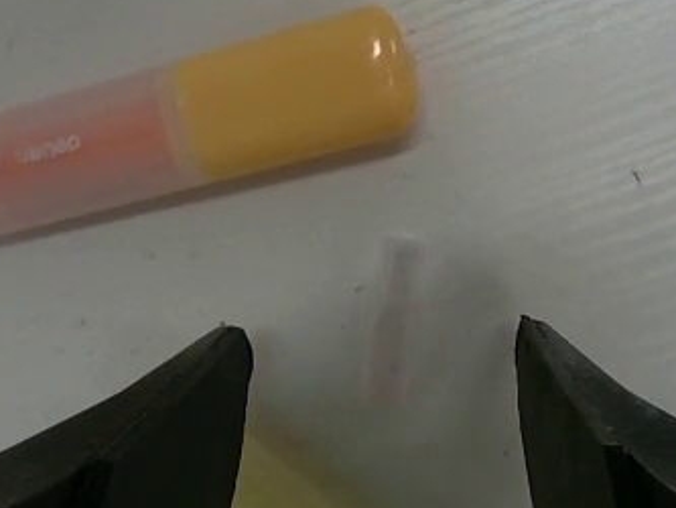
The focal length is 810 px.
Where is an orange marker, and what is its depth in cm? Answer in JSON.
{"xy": [321, 88], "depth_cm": 14.1}
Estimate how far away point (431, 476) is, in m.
0.163
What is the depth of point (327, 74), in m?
0.140
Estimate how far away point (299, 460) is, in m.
0.166
